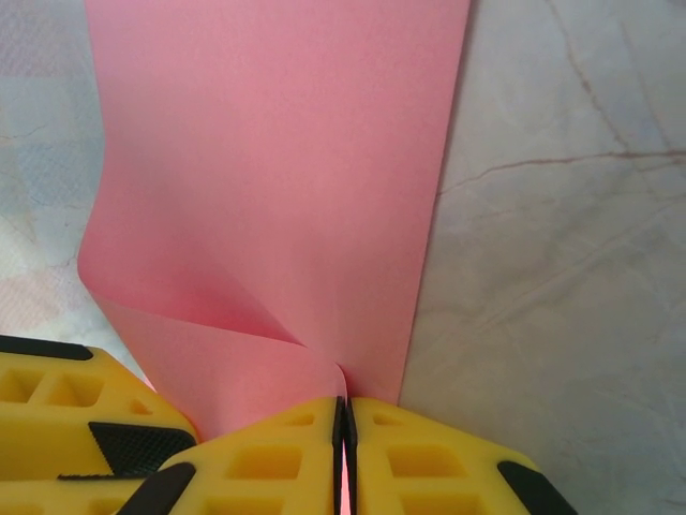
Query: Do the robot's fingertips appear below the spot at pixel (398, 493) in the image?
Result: No.
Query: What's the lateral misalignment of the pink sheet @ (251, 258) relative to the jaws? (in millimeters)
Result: Left: 21 mm.
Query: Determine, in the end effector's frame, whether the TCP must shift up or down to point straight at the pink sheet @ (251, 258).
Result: Up.
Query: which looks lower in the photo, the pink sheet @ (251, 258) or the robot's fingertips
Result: The robot's fingertips.
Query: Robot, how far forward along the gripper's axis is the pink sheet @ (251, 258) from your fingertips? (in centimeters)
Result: 1.6 cm.
